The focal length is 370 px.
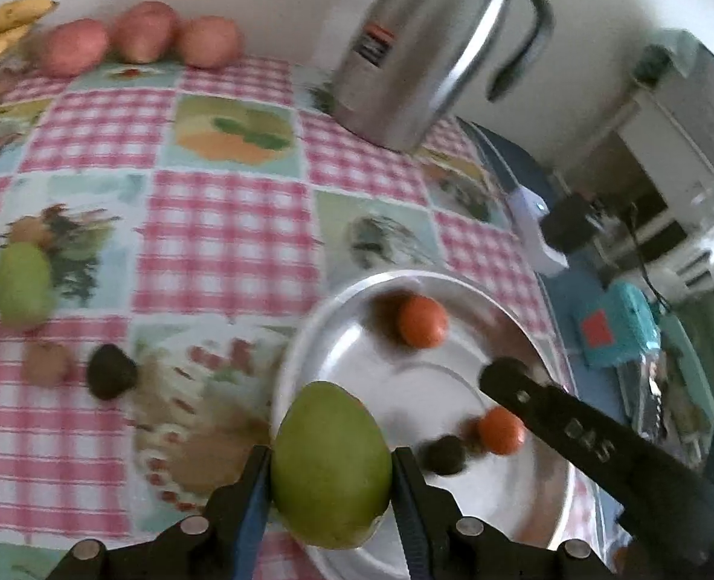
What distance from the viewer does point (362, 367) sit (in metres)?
0.230

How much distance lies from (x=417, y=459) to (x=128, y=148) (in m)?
0.315

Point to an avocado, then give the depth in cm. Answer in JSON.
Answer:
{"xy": [111, 372], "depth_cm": 14.7}

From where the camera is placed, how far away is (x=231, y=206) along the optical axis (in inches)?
9.94

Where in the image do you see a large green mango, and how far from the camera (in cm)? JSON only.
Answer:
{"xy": [330, 470], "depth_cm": 9.0}

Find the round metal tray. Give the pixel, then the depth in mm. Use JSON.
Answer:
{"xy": [448, 356], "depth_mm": 266}

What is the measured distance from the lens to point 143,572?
5.0 centimetres

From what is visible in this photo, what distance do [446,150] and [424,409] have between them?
342mm

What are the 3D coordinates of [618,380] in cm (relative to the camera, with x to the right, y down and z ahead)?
(34.7, 9.9, 39.0)

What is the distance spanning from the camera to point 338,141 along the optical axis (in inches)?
13.67

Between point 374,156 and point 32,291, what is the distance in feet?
1.030

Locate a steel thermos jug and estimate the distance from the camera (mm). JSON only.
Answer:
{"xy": [430, 48], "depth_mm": 290}

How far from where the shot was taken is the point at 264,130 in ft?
1.016

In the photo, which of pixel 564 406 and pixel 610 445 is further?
pixel 564 406

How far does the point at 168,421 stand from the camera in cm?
16.5

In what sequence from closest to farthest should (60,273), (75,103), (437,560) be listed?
(437,560), (60,273), (75,103)

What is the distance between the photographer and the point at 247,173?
10.85 inches

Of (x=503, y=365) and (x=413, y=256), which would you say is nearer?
(x=503, y=365)

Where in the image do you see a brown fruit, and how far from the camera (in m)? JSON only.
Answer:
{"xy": [46, 363], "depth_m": 0.133}

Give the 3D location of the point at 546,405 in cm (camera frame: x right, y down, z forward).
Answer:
(6.5, 3.6, 10.9)

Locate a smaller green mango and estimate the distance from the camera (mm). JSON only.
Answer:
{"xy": [22, 283], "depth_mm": 133}

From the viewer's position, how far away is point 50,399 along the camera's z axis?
0.457ft
